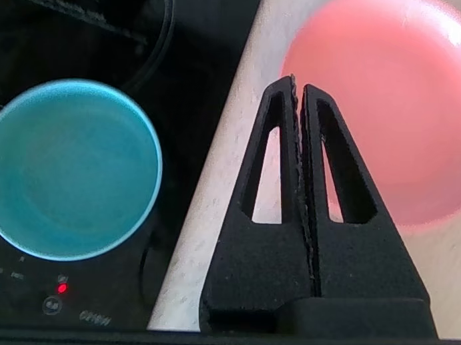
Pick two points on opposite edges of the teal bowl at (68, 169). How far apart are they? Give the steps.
Physical span ≈ 12.3 cm
Edge pixels: (68, 80), (68, 260)
Span in pixels = 260 − 80 = 180 px
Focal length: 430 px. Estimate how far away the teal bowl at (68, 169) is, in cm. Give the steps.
Distance = focal length × physical span / span in pixels = 430 × 12.3 / 180 = 29.4 cm
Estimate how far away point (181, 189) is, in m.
0.347
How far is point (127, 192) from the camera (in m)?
0.327
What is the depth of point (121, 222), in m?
0.316
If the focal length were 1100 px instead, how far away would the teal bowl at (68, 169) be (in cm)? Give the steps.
Distance = focal length × physical span / span in pixels = 1100 × 12.3 / 180 = 75.2 cm
